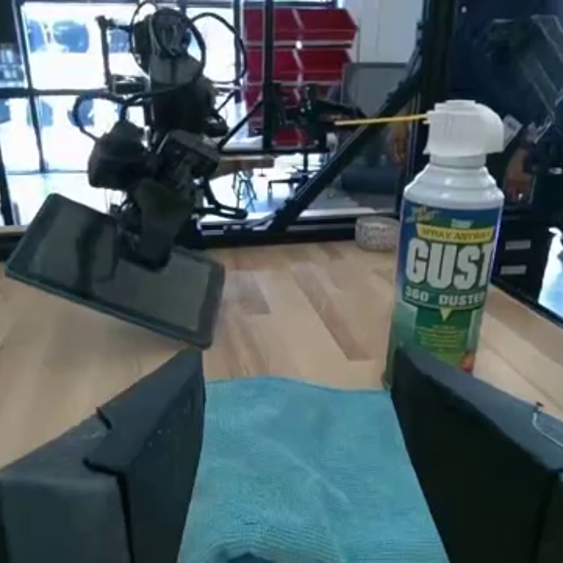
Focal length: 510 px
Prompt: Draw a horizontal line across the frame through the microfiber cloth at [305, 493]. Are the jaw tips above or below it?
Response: above

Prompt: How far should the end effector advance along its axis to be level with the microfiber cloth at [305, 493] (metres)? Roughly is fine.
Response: around 0.14 metres

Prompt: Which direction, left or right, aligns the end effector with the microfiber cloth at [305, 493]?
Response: right

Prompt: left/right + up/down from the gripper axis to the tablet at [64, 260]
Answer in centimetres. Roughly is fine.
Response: left: 20 centimetres, down: 9 centimetres

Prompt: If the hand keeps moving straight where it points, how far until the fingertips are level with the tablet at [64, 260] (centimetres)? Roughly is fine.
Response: around 36 centimetres

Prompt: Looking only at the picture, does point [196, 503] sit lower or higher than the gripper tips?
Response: lower

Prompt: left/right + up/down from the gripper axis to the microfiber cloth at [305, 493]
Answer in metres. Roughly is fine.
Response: right: 0.02 metres, down: 0.16 metres

